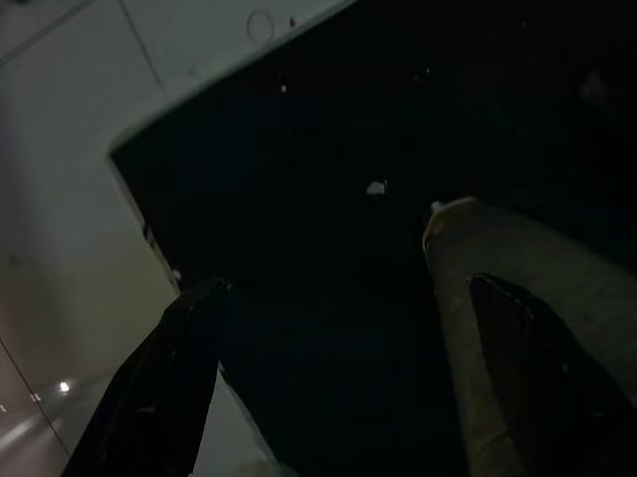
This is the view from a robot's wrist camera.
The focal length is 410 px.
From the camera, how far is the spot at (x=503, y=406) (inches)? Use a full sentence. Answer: From where the picture was taken, the spot at (x=503, y=406) is about 3.7 inches away.
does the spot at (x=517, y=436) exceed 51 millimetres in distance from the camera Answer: yep
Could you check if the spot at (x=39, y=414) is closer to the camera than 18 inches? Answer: nope
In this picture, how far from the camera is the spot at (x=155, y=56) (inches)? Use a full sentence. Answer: The spot at (x=155, y=56) lies at roughly 26.7 inches from the camera.
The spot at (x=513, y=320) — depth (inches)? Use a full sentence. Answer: Looking through the camera, the spot at (x=513, y=320) is about 3.5 inches away.
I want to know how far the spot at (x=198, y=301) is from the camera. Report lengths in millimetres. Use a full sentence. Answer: The camera is separated from the spot at (x=198, y=301) by 91 millimetres.
